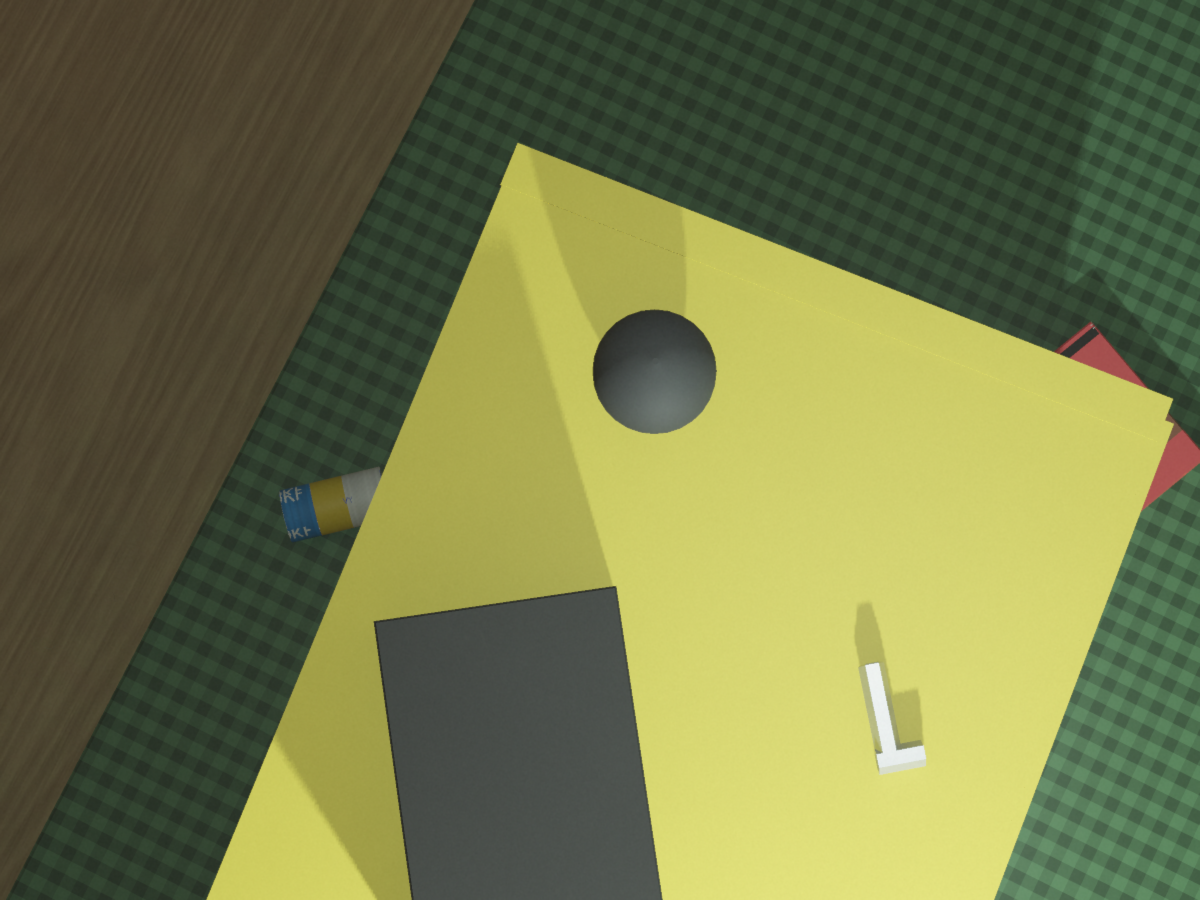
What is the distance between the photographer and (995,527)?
1123mm

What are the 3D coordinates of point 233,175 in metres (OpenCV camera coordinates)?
(-0.254, -0.190, 2.163)

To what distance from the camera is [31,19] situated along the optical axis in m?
2.179

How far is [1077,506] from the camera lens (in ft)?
3.687

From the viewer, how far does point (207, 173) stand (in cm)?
216.4

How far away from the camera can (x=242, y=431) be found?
7.015 feet

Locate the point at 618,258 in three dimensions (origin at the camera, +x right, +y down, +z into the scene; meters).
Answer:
(0.007, -0.070, 1.137)

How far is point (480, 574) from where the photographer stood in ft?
3.677

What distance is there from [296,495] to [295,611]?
0.193 feet

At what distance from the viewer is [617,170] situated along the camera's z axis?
154.6 cm

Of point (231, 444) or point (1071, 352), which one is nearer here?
point (1071, 352)

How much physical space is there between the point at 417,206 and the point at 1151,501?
386mm

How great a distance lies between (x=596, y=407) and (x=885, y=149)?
462 mm

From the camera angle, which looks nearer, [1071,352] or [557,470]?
[557,470]

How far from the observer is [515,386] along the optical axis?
1130 mm

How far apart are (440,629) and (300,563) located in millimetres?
447

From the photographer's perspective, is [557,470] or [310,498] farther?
[310,498]
